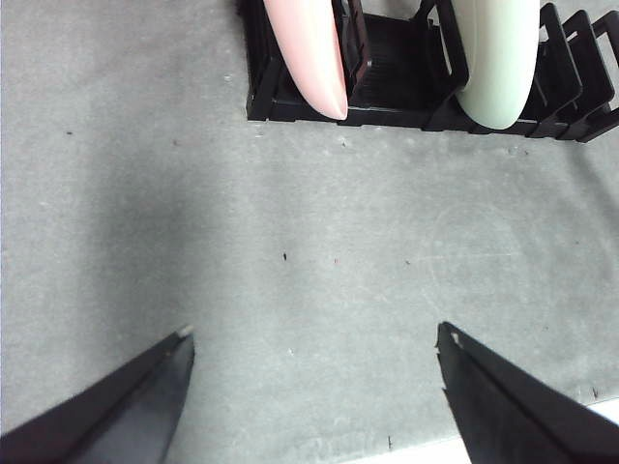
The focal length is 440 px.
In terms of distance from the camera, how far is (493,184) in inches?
17.24

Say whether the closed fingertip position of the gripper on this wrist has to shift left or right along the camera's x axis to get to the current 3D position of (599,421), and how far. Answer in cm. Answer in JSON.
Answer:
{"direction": "right", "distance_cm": 4.7}

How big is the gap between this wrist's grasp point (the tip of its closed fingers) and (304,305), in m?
0.22

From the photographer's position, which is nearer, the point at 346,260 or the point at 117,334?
the point at 117,334

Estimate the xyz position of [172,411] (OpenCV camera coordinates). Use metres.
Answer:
(-0.035, 0.044, 0.108)

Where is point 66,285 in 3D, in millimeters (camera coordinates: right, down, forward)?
(-164, 35, 289)

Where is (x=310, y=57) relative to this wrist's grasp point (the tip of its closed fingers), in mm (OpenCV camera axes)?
(-5, -140, 155)

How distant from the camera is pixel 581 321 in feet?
1.39

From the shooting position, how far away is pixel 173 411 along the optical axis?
4.28 inches

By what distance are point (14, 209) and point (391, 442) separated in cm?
31.1

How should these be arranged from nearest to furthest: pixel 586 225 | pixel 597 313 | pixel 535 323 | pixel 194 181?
pixel 194 181 < pixel 535 323 < pixel 597 313 < pixel 586 225

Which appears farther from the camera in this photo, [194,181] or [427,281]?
[427,281]

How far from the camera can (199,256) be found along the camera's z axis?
12.75 inches

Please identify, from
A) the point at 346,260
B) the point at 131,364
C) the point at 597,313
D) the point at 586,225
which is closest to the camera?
the point at 131,364

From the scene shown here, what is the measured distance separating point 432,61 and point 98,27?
29.1 centimetres

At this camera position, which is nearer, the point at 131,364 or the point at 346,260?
the point at 131,364

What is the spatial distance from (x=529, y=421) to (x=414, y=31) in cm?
43.2

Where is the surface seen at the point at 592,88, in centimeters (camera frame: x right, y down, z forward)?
(27.7, -14.5, 44.3)

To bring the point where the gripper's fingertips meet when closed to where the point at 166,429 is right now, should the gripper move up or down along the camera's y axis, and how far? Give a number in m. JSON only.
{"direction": "down", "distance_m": 0.018}

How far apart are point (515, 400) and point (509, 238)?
0.37 metres

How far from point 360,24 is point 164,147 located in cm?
17.9

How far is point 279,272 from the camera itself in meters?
0.34

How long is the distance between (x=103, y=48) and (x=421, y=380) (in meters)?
0.36

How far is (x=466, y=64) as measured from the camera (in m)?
0.35

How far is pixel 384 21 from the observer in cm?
43.5

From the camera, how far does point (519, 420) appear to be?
0.08 m

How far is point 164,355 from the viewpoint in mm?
104
